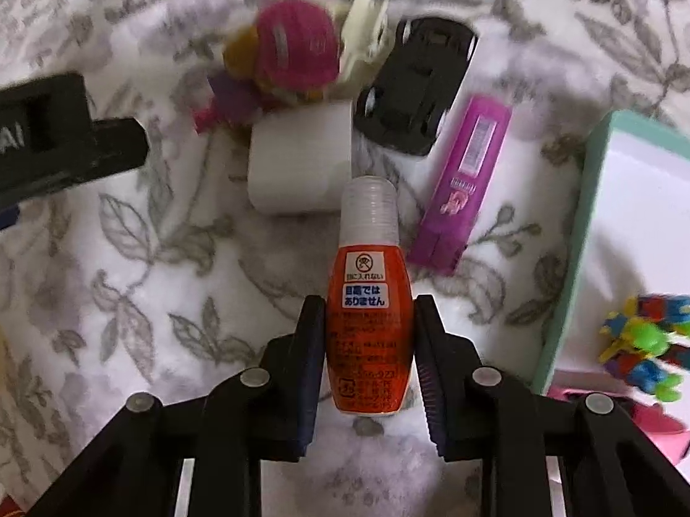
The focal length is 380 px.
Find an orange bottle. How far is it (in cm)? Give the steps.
Position in the image: (367, 307)
Edge pixels: (328, 295), (411, 295)
Size in pixels = 411 - 328 = 83 px
Actual size ≈ 2.5 cm
Distance from the camera = focal length × actual size / size in pixels = 380 × 2.5 / 83 = 11.4 cm
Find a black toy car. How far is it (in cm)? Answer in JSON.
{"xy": [402, 112], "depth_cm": 13.8}
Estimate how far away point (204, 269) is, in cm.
16.2
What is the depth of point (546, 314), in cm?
13.9
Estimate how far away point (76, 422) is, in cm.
14.8
